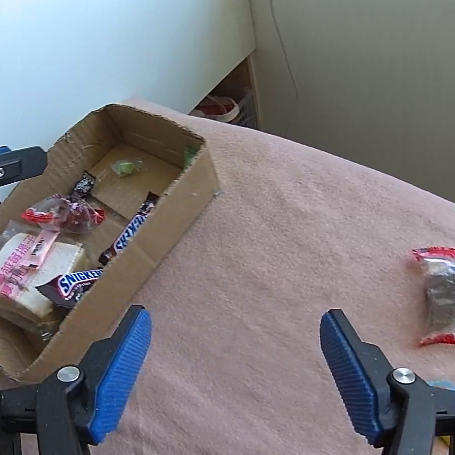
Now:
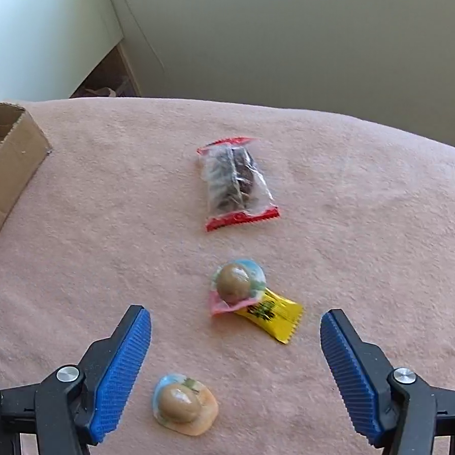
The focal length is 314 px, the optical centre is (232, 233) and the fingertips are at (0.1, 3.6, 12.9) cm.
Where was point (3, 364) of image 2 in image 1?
[149, 450]
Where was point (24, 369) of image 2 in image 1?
out of view
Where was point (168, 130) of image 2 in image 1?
[375, 213]
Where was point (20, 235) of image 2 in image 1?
[181, 299]
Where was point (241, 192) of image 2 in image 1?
out of view
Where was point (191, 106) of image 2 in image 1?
[395, 188]
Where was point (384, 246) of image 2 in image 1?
out of view
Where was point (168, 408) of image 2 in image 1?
out of view
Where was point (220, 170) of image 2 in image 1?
[444, 290]
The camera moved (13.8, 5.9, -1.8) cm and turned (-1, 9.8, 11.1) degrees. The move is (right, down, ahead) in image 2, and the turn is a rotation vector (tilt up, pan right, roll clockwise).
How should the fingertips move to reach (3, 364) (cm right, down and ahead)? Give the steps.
Same point in image 1: (149, 450)
Lens distortion: too large to triangulate
Depth by eye ≈ 20.2 cm
Right of the camera ≈ -20.1 cm
Down from the camera ≈ 11.6 cm
Offset = (right, down, depth) - fingertips = (-20.1, 11.6, 20.2) - (0.1, 3.6, 12.9) = (-20.2, 8.0, 7.3) cm
Between the fingers? no
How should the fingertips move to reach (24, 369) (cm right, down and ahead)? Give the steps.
Same point in image 1: out of view, so can't triangulate
Depth by eye ≈ 20.0 cm
Right of the camera ≈ -17.3 cm
Down from the camera ≈ 11.4 cm
Offset = (right, down, depth) - fingertips = (-17.3, 11.4, 20.0) - (0.1, 3.6, 12.9) = (-17.4, 7.8, 7.1) cm
Between the fingers? no
